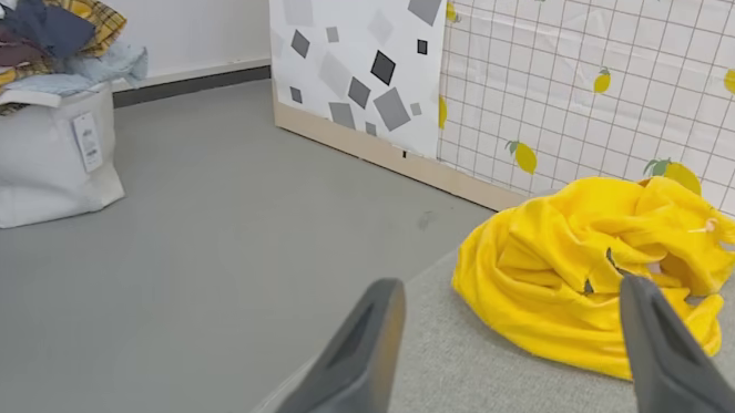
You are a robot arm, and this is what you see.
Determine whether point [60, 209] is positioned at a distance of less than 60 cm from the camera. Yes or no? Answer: No.
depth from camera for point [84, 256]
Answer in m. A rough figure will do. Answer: Roughly 1.16 m from the viewpoint.
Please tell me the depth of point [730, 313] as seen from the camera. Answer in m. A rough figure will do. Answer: Somewhere near 0.35 m.
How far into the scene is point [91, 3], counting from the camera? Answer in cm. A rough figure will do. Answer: The camera is 117 cm from point [91, 3].
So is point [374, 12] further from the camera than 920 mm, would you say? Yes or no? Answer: Yes.
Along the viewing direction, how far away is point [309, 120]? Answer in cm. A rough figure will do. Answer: 157 cm from the camera.
